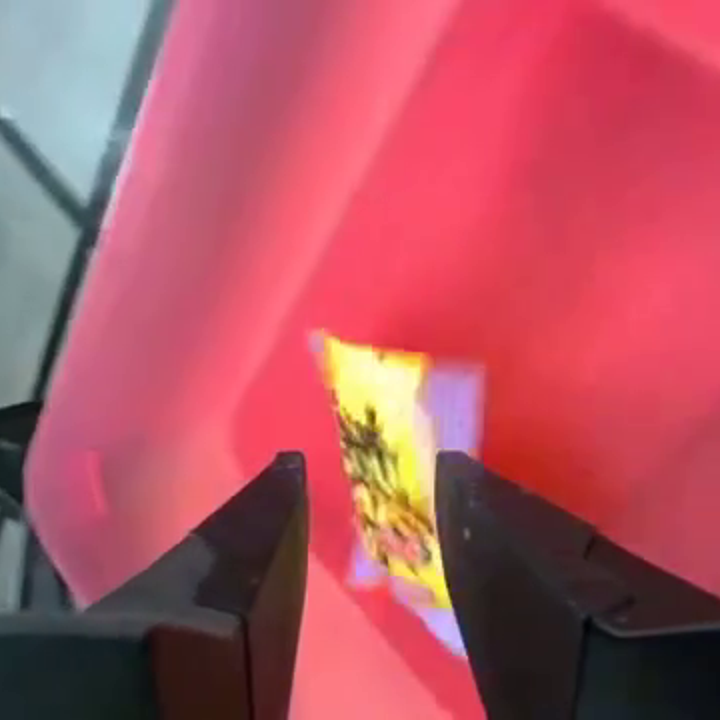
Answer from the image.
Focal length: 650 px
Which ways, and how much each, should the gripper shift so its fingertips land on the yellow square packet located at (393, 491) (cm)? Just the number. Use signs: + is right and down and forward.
0.8, 2.4, 3.6
